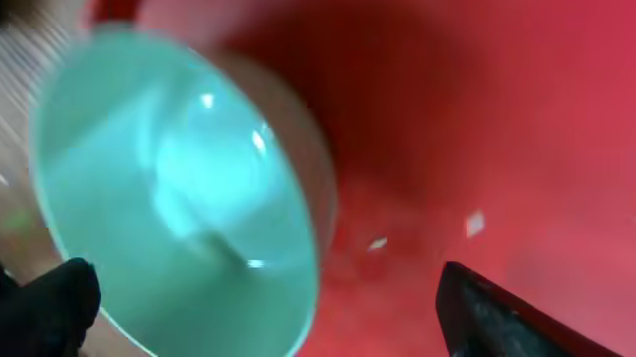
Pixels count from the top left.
Camera view: the bowl at [182, 208] left or right of the gripper?
left

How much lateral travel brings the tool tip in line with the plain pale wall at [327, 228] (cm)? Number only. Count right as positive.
not in the image

